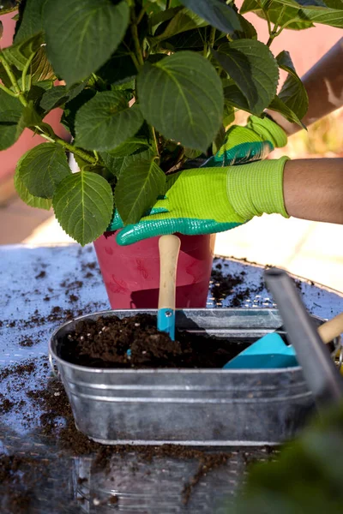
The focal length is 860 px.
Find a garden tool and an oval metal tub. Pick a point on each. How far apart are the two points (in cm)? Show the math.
Garden tool: pixel (167, 283), depth ≈ 112.2 cm
Oval metal tub: pixel (188, 391), depth ≈ 99.5 cm
Difference in the image plane ≈ 12.4 cm
Depth difference = 112.2 − 99.5 = 12.7 cm
Distance = √(difference in the image plane² + depth difference²) = √(12.4² + 12.7²) = 17.7 cm
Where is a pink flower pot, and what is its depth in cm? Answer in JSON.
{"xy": [145, 271], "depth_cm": 127.6}
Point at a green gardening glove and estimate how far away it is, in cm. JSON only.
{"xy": [211, 201], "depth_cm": 123.0}
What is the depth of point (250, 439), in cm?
103.5
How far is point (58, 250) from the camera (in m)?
1.693
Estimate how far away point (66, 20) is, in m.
0.962
